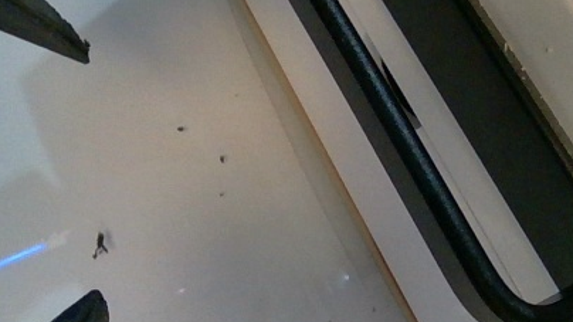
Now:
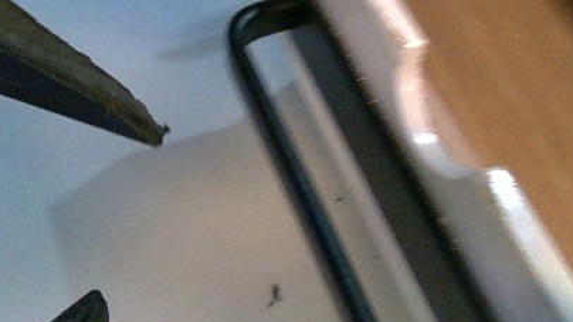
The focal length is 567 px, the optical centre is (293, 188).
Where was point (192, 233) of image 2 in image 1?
[64, 150]
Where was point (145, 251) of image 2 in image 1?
[6, 172]
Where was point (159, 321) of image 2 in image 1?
[18, 254]
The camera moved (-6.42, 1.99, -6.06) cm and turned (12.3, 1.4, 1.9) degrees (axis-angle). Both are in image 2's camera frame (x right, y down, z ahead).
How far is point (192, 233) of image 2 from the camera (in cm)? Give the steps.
In image 1: (64, 150)
Lens distortion: small
With the camera's turn undone = (64, 150) rotated by (-12.3, -1.4, -1.9) degrees = (46, 281)
Disparity in x = 46 - 192 = -146 px
Pixels from centre = 46 - 293 = -247 px
Depth = (focal length * move right - pixels from centre * move ahead) / disparity = (567 * (-6.42) - (-247) * (-6.06)) / (-146) = (-3640.14 - 1496.82) / (-146) = -5136.96 / (-146) = 35.2 cm
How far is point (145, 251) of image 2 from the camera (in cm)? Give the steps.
In image 1: (6, 172)
Lens distortion: small
With the camera's turn undone = (6, 172) rotated by (-12.3, -1.4, -1.9) degrees = (-16, 306)
Disparity in x = -16 - 145 = -161 px
Pixels from centre = -16 - 293 = -309 px
Depth = (focal length * move right - pixels from centre * move ahead) / disparity = (567 * (-6.42) - (-309) * (-6.06)) / (-161) = (-3640.14 - 1872.54) / (-161) = -5512.68 / (-161) = 34.2 cm
